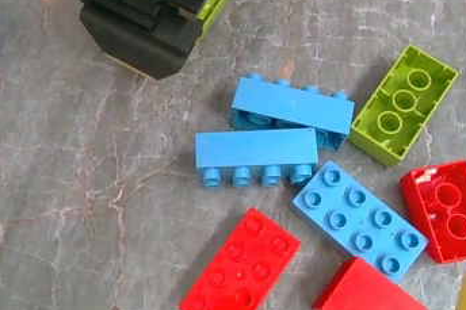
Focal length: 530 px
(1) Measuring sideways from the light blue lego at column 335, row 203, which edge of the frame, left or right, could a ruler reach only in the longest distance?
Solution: Left.
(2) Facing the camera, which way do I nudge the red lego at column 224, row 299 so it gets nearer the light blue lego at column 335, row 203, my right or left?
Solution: Left.
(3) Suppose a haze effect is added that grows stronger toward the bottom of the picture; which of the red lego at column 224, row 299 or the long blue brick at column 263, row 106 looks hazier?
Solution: The red lego.
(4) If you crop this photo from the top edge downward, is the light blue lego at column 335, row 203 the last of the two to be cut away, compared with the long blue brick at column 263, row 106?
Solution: Yes.
